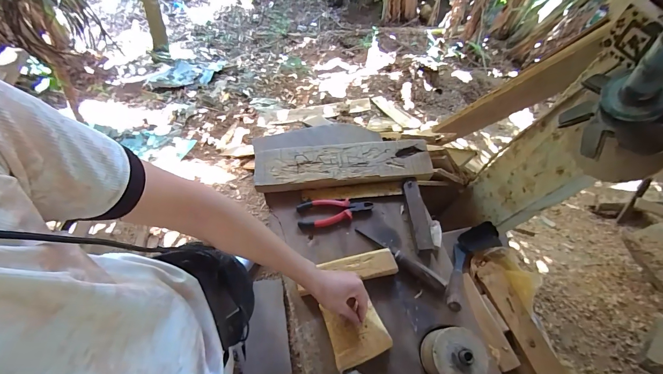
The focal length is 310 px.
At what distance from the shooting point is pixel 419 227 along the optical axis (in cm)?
75.6

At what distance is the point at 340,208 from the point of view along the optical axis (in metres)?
0.77

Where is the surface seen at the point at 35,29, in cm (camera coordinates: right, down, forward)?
(-178.8, -94.8, 189.1)

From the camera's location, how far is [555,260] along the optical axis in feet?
5.39

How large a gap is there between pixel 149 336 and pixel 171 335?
38mm

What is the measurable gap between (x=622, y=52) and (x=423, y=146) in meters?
0.44

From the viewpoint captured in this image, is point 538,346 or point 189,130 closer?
point 538,346

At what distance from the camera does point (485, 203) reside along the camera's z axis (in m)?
0.91

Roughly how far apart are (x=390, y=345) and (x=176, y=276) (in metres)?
0.42

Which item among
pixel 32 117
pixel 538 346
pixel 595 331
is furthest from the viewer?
pixel 595 331

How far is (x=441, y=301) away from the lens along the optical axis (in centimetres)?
69.0

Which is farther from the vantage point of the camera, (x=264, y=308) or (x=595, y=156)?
(x=264, y=308)

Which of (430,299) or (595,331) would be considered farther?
(595,331)

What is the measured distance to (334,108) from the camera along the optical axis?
272.1 centimetres

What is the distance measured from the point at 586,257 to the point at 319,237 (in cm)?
170.9

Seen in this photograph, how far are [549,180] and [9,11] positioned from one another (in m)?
2.69

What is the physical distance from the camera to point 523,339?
2.288 feet

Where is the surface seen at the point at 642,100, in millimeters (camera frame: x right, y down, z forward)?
(400, -111, 403)

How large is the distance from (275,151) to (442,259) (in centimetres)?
49.9

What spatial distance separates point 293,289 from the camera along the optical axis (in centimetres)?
68.3

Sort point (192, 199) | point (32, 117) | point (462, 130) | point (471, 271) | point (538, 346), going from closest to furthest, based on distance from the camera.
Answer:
1. point (32, 117)
2. point (192, 199)
3. point (538, 346)
4. point (471, 271)
5. point (462, 130)

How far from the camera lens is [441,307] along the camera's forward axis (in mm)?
683

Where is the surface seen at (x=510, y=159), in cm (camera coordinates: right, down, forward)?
(44.3, -6.8, 77.4)
